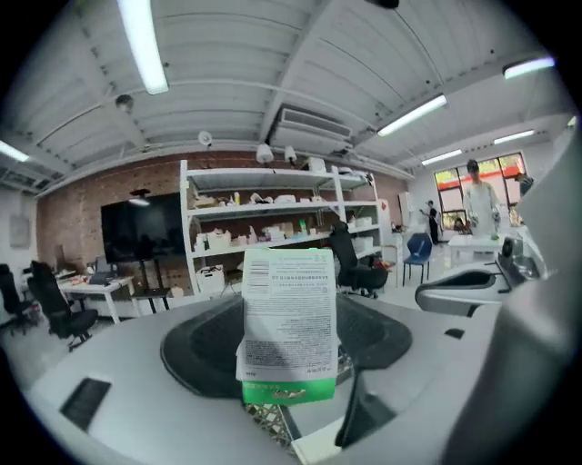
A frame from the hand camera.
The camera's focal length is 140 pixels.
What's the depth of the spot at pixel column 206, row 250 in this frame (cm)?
The spot at pixel column 206, row 250 sits about 127.1 cm away.
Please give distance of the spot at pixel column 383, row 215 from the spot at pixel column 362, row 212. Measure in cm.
Somewhere around 42.2 cm.
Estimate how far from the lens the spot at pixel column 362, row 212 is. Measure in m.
It's 2.592 m away.
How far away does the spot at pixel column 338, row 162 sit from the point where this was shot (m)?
Somewhere near 2.730 m.
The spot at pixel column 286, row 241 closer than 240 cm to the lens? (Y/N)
Y
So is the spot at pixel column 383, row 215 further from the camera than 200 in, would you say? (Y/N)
N
